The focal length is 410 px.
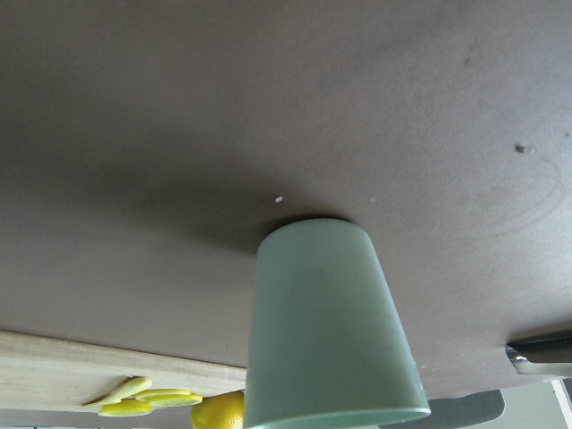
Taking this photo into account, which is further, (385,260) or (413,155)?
(385,260)

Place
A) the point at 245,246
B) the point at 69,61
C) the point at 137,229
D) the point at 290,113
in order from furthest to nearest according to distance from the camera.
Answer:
the point at 245,246
the point at 137,229
the point at 290,113
the point at 69,61

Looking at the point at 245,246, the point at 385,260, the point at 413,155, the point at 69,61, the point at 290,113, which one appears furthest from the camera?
the point at 385,260

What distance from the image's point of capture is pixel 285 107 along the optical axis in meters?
0.132

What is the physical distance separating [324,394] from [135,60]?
11.9cm

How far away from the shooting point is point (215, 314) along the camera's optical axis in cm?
29.6

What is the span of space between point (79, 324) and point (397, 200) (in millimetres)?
239

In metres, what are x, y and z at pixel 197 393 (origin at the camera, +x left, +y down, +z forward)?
(0.101, 0.205, 0.469)

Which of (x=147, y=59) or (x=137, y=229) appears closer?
(x=147, y=59)

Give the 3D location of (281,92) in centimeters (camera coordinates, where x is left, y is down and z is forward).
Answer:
(0.2, -3.7, 12.6)

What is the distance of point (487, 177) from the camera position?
17.4 cm

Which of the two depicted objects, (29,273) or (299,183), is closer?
(299,183)

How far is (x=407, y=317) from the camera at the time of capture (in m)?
0.338

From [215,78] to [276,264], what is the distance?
0.288 feet

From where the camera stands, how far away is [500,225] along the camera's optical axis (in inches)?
8.36

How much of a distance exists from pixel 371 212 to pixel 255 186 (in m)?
0.059

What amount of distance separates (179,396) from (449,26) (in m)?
0.451

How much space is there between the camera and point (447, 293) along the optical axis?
0.296 metres

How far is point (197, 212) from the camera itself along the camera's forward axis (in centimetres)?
18.0

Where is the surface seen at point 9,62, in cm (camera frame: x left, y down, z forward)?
(7.4, -4.0, 11.0)

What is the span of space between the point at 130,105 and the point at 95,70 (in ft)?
0.047

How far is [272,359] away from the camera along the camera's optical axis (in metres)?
0.154

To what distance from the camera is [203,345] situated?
36.3 cm
